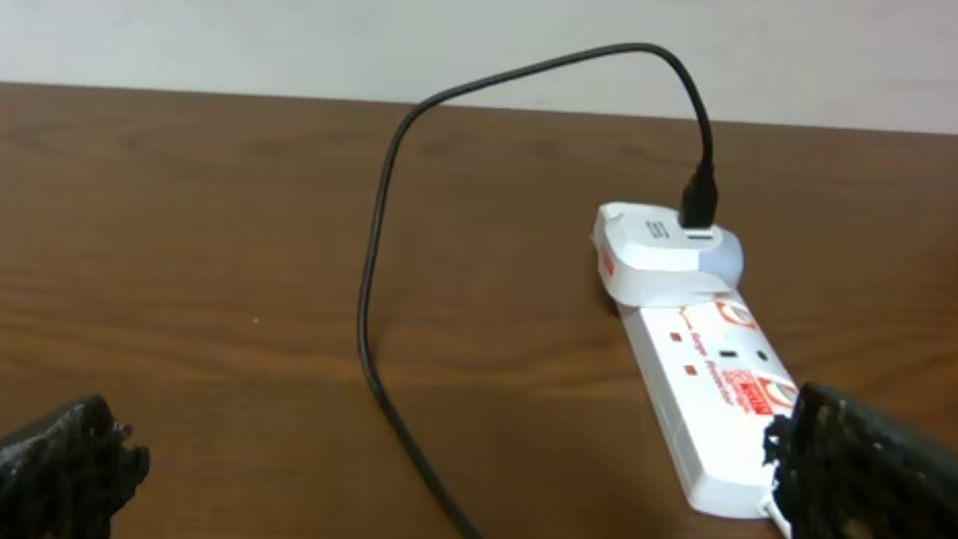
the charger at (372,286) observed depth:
38 cm
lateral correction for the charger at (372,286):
left
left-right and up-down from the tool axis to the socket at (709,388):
right by 12 cm, then down by 12 cm
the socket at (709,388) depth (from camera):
29 cm
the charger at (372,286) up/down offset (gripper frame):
down by 13 cm
